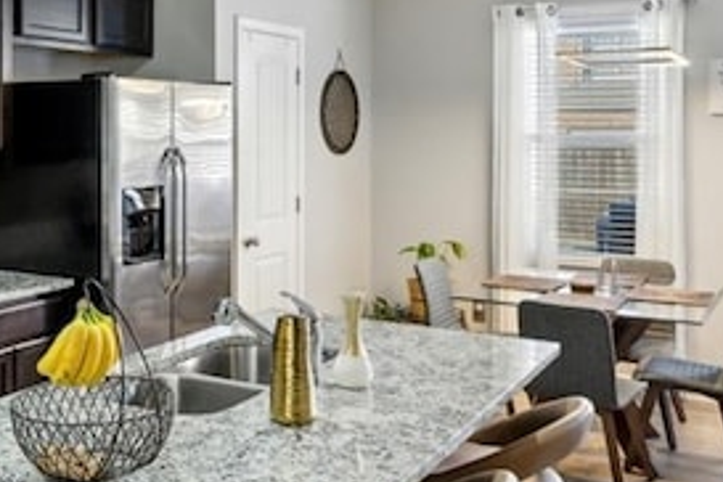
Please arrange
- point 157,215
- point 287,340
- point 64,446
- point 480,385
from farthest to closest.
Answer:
1. point 157,215
2. point 480,385
3. point 287,340
4. point 64,446

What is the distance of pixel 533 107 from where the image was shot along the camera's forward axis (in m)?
5.91

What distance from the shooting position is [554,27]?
5810mm

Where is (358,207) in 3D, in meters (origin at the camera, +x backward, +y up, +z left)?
(-6.29, 0.23, 0.03)

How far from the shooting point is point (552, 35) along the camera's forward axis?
5.82m

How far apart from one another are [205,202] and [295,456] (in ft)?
8.60

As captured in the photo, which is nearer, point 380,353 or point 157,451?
point 157,451

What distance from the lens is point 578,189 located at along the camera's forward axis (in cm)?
584

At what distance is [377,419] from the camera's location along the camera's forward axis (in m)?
2.09

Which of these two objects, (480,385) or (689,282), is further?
(689,282)

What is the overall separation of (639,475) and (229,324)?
2526 millimetres

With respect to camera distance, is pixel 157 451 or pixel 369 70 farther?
pixel 369 70

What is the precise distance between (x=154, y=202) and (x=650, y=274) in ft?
8.96

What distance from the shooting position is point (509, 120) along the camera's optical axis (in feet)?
19.4

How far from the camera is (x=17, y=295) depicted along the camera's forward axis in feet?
12.0

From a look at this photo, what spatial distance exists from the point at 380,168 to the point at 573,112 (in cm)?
135

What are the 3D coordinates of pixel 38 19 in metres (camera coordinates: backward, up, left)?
(-3.99, 0.98, 1.44)

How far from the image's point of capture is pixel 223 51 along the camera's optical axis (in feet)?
15.2

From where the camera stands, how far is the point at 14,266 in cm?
408

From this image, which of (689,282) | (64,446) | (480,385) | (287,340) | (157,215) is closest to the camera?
(64,446)

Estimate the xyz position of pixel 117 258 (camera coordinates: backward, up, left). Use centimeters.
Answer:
(-386, -7, 102)

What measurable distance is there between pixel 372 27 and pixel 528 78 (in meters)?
1.15

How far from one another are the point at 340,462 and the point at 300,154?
12.4 ft
